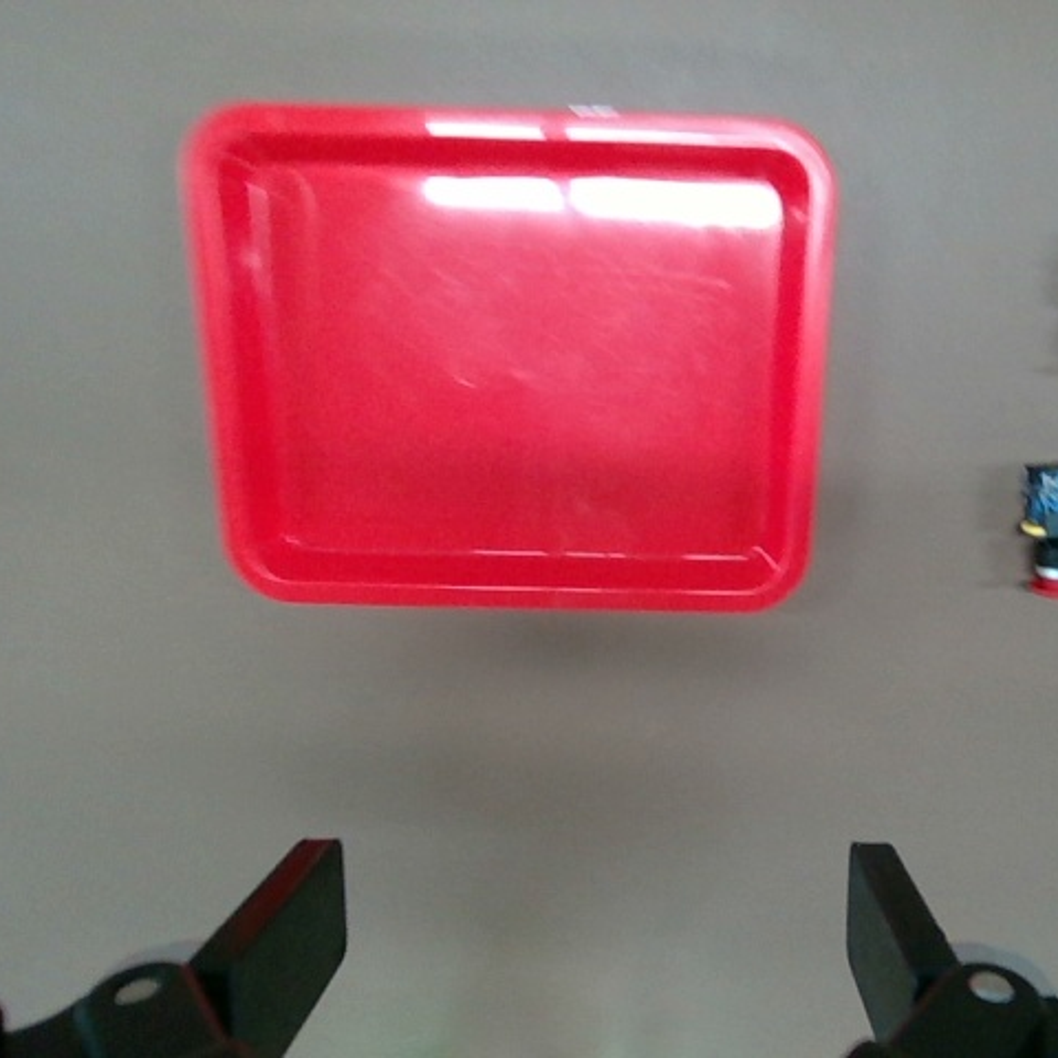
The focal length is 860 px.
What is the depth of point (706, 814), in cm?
56.2
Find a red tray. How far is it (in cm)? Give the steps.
Position in the image: (516, 355)
Edge pixels: (202, 352), (823, 364)
Apparent size = sqrt((823 - 202)^2 + (364 - 352)^2) = 621 px
True size: about 33.2 cm
Depth = focal length * true size / apparent size = 860 * 33.2 / 621 = 46.0 cm
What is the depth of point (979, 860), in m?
0.576
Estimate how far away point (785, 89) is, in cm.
44.8
